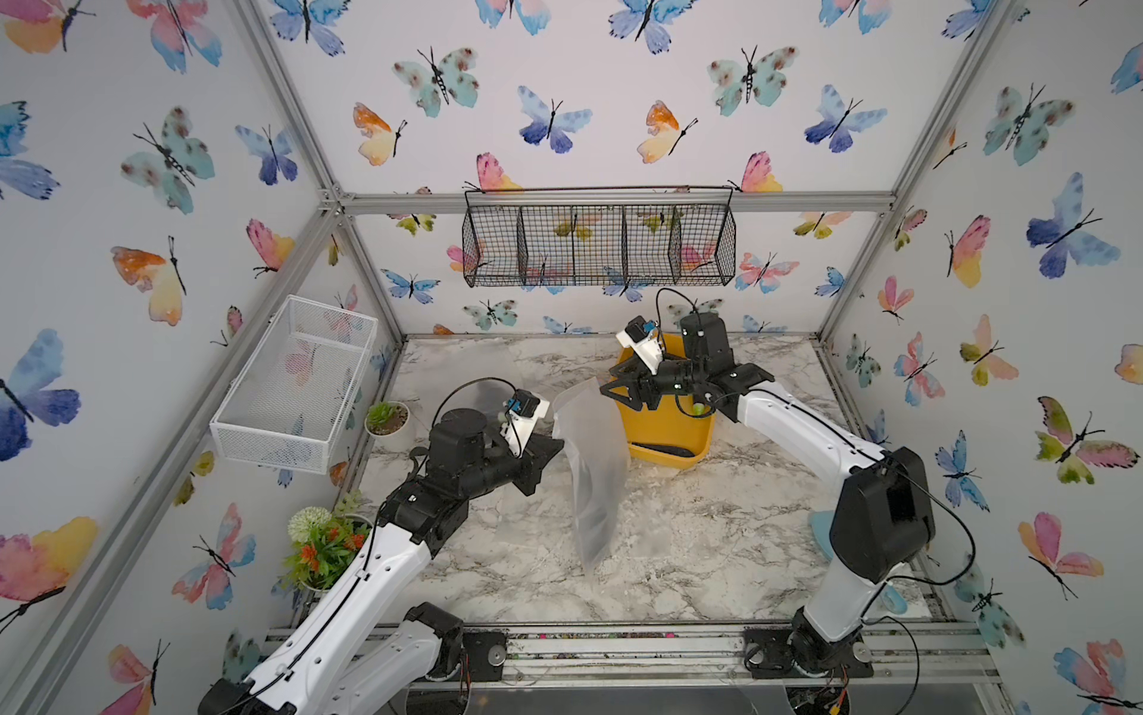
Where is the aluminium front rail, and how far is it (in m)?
(696, 656), 0.764 m
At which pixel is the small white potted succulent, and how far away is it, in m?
(384, 422), 0.947 m
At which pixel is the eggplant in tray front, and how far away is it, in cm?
(674, 451), 96.1 cm
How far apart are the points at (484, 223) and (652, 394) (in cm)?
54.3
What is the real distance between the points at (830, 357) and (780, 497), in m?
0.507
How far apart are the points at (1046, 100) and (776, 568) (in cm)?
85.0
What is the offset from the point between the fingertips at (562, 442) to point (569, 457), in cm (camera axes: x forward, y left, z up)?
0.1, -1.1, -2.5
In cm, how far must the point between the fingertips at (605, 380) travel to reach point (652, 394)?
10.7
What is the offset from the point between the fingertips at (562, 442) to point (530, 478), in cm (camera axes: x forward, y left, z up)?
-9.6, 4.0, -3.7
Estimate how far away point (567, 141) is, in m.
0.882
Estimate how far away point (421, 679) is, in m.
0.728
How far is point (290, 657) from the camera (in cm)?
41.1
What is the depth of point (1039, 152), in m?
0.667
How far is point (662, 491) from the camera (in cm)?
94.5
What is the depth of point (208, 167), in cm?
68.4
